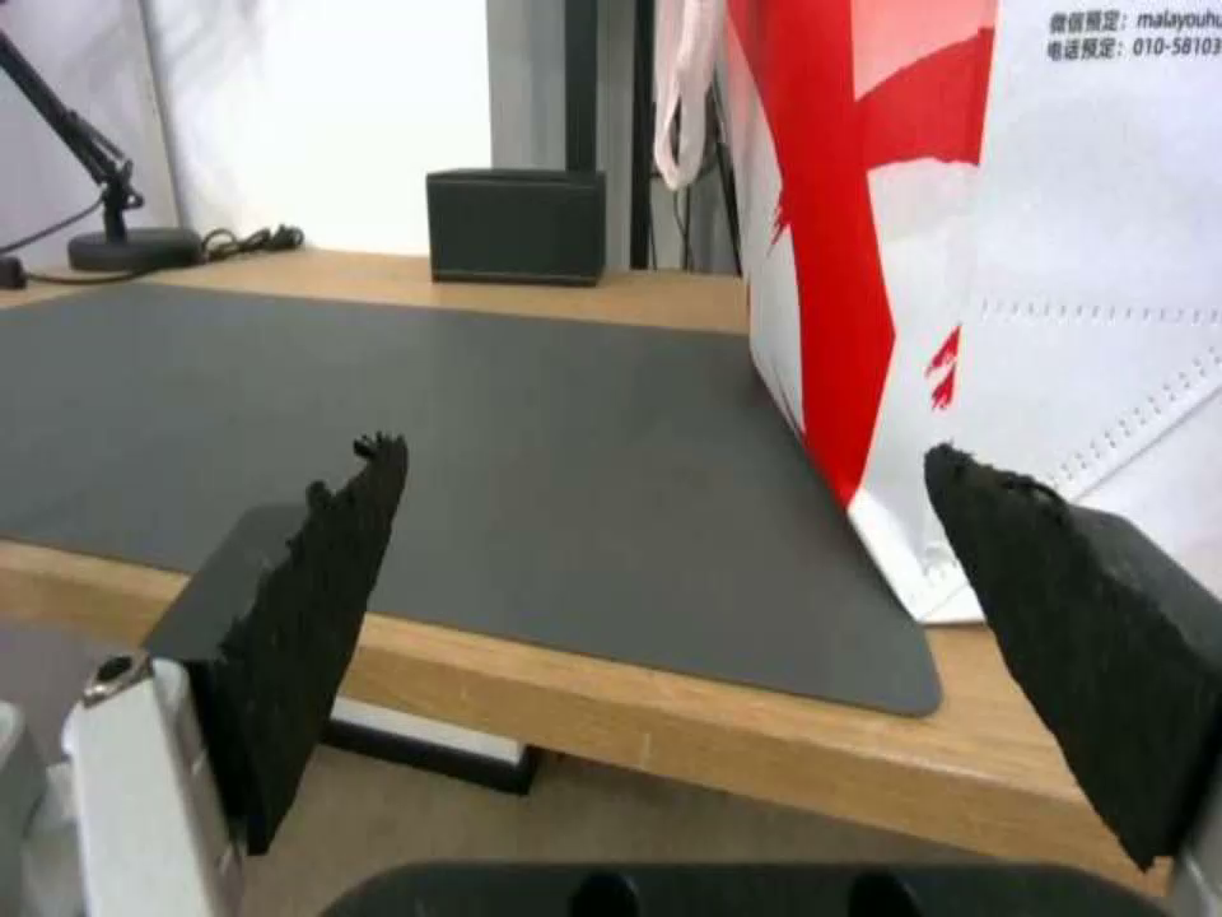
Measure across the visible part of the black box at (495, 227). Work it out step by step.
True size: about 20.5 cm
Edges: (429, 227), (603, 227)
Apparent size = 603 - 429 = 174 px
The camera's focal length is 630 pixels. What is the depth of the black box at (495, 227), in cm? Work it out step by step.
Depth = focal length * true size / apparent size = 630 * 20.5 / 174 = 74.2 cm
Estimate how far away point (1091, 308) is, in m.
0.207
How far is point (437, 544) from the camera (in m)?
0.298
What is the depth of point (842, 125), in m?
0.235
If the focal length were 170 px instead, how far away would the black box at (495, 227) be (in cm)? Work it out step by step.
Depth = focal length * true size / apparent size = 170 * 20.5 / 174 = 20.0 cm
